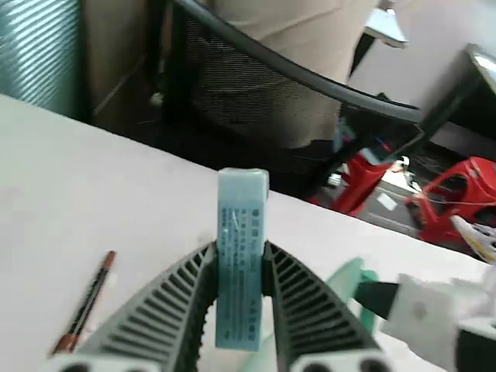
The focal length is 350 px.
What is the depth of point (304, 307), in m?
0.098
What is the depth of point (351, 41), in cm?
66.7
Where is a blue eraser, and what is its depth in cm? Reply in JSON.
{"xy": [242, 294], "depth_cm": 12.7}
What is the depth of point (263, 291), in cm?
12.7
